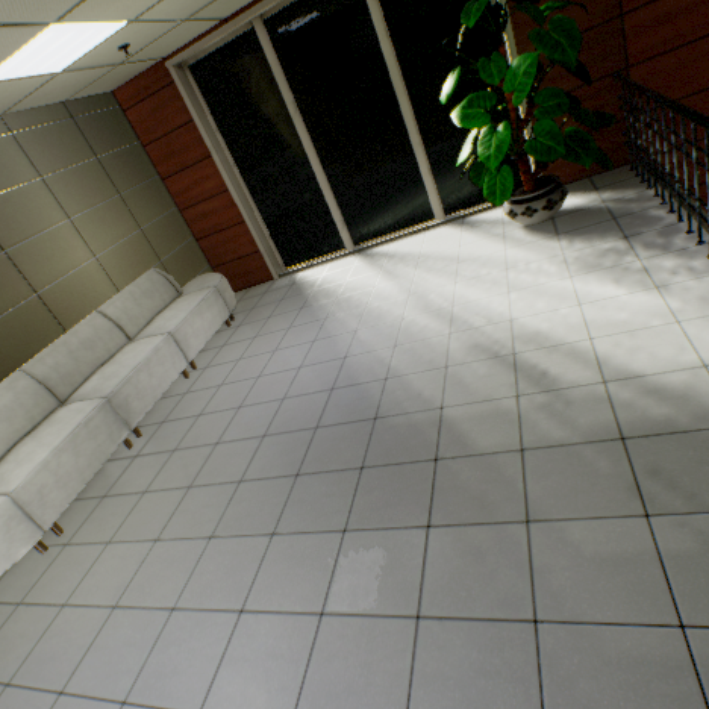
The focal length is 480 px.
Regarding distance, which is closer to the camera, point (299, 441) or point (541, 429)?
point (541, 429)

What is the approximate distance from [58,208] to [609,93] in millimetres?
6347

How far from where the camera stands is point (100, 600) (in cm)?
305

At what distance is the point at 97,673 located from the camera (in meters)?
2.57

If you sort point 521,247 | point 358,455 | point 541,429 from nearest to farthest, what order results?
point 541,429, point 358,455, point 521,247

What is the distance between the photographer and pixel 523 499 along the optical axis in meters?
2.55

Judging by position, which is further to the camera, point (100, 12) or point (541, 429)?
point (100, 12)

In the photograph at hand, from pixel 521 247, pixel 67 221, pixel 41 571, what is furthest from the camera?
pixel 67 221

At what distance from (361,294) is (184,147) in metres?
3.57

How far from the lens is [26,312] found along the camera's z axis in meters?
4.84

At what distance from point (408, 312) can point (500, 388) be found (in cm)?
172

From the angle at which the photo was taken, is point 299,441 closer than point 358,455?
No

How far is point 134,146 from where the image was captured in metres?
6.83

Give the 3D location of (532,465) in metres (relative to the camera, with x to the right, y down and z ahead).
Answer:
(0.96, 0.61, 2.71)

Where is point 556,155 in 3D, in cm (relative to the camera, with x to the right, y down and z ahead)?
(186, -184, 468)

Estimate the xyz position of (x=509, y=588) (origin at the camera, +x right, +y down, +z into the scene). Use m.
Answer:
(0.68, 1.04, 2.17)

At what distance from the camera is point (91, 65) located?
4.97 metres

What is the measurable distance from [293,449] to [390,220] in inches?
173

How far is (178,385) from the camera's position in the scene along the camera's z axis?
18.5ft

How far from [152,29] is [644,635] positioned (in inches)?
240

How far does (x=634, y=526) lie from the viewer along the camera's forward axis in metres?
2.22

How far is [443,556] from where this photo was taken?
2429 millimetres

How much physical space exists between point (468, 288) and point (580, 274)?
3.24 ft
